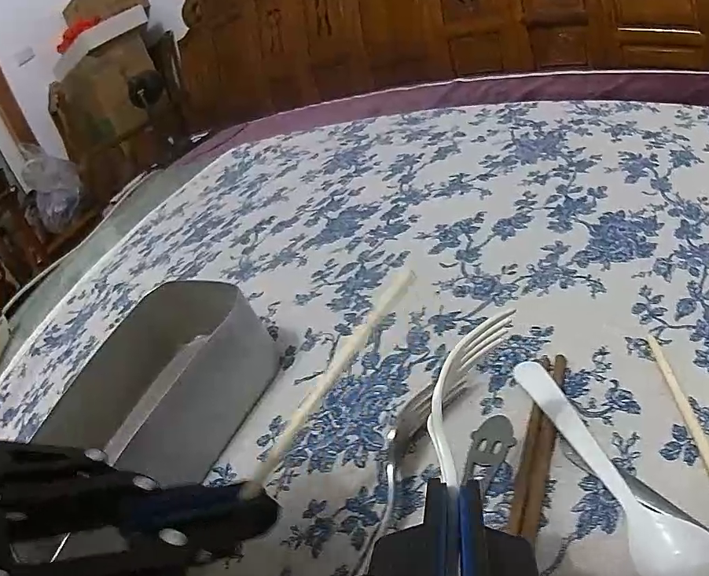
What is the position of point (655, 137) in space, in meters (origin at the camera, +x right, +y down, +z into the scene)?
(0.263, -0.152, 0.369)

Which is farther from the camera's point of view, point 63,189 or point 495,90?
point 63,189

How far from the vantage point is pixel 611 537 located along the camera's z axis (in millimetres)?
142

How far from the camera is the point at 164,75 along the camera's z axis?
1839 millimetres

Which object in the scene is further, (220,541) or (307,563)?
(307,563)

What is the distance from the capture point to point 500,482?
0.592 ft

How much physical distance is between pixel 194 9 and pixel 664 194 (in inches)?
77.60

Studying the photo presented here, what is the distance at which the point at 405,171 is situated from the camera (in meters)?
0.466

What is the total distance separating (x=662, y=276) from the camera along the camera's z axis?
23.3 cm

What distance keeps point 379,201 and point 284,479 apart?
27.4 centimetres

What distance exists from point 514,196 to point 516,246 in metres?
0.073

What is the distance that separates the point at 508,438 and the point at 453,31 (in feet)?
3.995

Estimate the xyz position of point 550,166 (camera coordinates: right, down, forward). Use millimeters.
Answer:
(159, -108, 378)

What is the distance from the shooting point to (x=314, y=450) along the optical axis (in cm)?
23.5

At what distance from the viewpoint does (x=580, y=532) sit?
5.85 inches

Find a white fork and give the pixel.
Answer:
[455, 381]

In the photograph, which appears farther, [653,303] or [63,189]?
[63,189]

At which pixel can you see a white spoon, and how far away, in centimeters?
[648,522], 13.7 centimeters

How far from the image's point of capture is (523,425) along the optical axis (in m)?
0.197
